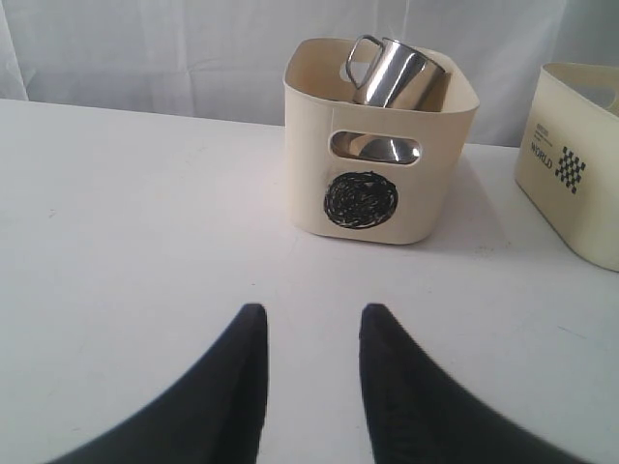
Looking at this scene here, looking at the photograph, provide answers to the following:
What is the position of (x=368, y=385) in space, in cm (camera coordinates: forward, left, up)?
(10.7, -1.3, -3.9)

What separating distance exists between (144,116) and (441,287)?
20.26 inches

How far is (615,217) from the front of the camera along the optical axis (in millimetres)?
435

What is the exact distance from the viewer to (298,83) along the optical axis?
0.512 m

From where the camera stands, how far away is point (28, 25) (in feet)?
2.364

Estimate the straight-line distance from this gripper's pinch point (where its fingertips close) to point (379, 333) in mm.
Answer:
25

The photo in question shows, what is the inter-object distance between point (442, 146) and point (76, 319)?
0.319 m

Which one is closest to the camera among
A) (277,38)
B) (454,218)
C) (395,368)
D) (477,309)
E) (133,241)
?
(395,368)

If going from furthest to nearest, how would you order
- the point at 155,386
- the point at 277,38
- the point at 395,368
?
1. the point at 277,38
2. the point at 155,386
3. the point at 395,368

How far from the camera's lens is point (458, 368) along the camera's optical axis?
34.5cm

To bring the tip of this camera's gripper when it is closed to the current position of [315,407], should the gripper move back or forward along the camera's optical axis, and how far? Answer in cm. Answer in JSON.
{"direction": "forward", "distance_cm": 18.7}

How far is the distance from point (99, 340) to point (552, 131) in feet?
1.604

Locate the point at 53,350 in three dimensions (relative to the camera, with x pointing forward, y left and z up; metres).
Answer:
(0.328, 0.173, -0.095)

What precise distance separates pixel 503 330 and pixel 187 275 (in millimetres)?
264

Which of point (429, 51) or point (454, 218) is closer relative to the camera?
point (454, 218)

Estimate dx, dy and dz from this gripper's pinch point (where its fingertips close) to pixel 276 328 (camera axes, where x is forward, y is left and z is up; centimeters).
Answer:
(24.3, 2.6, -5.8)

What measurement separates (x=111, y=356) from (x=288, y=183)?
0.219m

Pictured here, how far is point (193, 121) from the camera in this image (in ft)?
2.368

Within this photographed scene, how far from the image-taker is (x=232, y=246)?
45.1cm

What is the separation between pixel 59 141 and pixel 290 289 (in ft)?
1.328

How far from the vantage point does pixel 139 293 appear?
0.383 m

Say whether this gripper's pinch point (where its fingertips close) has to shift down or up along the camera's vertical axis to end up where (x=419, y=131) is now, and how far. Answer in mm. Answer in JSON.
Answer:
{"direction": "up", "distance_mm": 97}

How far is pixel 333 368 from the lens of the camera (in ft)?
1.097

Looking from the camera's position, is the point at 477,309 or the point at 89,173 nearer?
the point at 477,309

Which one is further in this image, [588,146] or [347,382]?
[588,146]

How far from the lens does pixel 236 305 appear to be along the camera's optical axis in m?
0.381

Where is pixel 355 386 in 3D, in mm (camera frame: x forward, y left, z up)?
(323, -32, -119)
